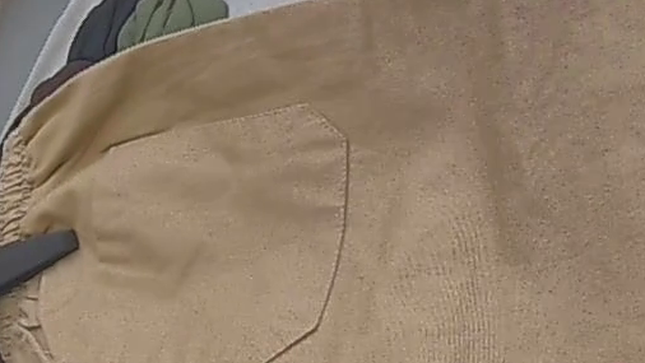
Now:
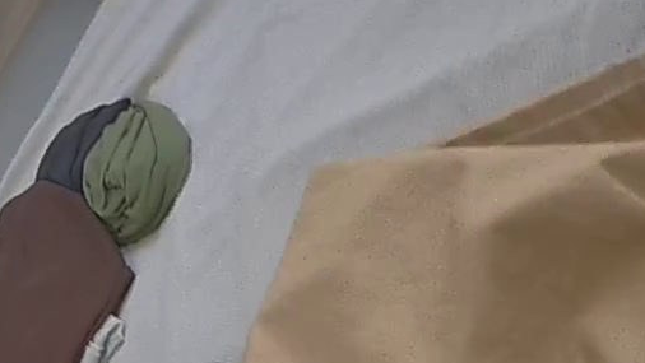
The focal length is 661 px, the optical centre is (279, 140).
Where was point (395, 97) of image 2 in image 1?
out of view
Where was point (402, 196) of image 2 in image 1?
[464, 5]
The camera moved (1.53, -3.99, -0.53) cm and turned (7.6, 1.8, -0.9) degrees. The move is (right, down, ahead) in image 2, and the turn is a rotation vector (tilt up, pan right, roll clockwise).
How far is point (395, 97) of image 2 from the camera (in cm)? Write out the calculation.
Match in image 1: out of view, so can't triangulate
Depth ≈ 35.5 cm
